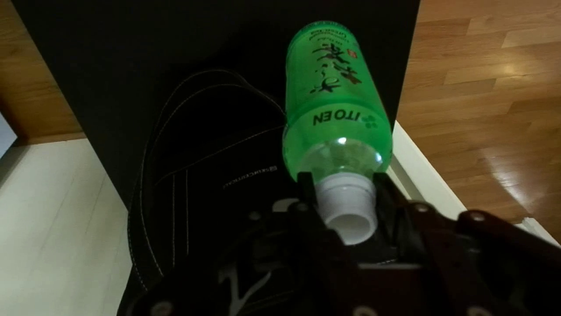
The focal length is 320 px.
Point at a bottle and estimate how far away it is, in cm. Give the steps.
Pixel: (338, 132)
Edges: (284, 130), (390, 135)
Span in pixels = sqrt((390 - 284)**2 + (135 - 130)**2) = 106 px
Actual span ~ 5.9 cm
Distance = focal length * actual span / span in pixels = 320 * 5.9 / 106 = 17.8 cm
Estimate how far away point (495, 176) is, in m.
1.519
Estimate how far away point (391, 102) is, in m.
0.591
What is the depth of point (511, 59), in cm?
112.4
